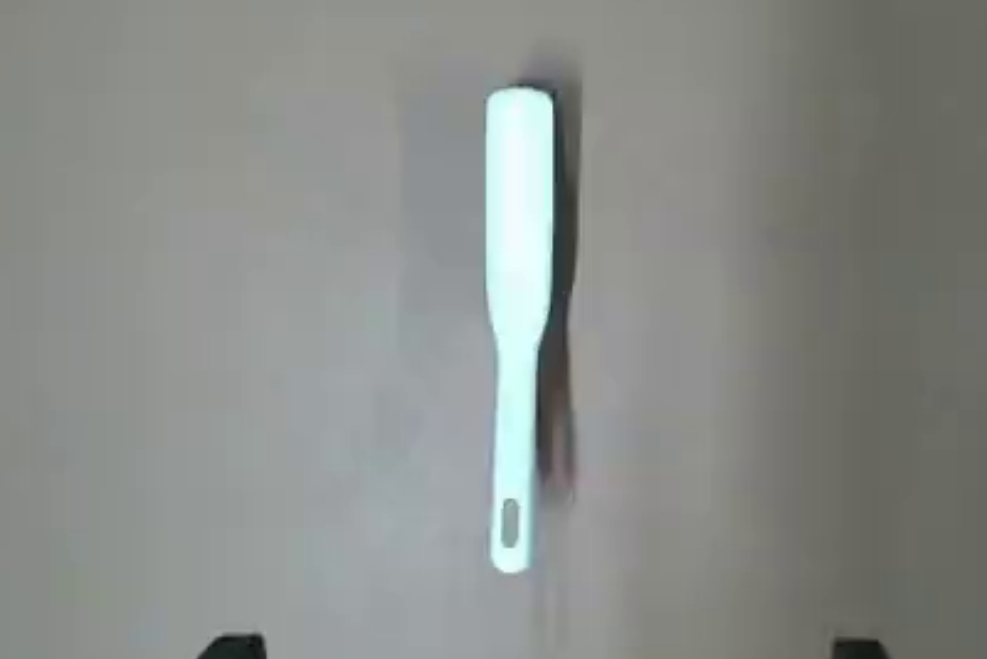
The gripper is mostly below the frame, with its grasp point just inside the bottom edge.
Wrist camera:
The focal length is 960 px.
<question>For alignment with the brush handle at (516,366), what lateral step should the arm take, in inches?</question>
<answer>2.0in left, roughly.</answer>
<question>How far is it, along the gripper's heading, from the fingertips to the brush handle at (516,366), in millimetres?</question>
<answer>408mm.</answer>
